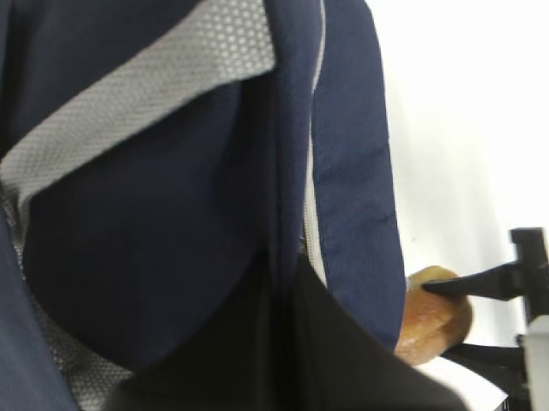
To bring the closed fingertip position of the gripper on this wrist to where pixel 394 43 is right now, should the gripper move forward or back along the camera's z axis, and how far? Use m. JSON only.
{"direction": "forward", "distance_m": 0.301}

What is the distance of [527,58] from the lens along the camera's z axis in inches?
21.15

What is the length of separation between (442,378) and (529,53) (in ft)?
1.350

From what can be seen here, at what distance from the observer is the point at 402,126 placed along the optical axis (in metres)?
0.429

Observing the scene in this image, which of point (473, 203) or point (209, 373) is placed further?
point (473, 203)

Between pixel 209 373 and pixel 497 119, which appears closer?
pixel 209 373

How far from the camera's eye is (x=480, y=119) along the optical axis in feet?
1.615

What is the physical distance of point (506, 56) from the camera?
0.515 meters

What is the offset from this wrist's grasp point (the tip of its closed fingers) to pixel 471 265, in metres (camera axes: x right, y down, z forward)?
(0.224, 0.054, 0.369)

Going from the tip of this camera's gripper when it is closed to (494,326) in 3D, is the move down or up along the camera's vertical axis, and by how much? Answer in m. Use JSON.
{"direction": "down", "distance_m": 0.132}

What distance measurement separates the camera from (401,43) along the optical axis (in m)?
0.427

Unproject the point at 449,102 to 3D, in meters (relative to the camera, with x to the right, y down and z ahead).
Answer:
(0.192, -0.098, 0.465)

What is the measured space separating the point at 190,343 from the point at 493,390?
1.853 feet

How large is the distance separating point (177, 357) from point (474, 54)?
1.697 ft

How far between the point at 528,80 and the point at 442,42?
16.5cm

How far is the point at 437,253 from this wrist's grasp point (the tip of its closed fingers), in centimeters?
38.2

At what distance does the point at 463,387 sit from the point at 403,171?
0.264 m

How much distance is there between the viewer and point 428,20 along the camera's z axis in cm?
44.6

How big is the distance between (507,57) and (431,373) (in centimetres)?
38.1

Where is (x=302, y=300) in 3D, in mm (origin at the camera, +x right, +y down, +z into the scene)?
(6, 23, 90)

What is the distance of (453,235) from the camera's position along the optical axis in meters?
0.472

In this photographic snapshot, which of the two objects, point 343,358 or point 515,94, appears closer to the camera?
point 343,358

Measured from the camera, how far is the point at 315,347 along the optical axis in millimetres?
72

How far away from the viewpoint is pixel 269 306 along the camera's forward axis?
0.294 feet

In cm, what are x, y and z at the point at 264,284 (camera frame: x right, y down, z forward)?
(-0.2, 2.1, 9.7)
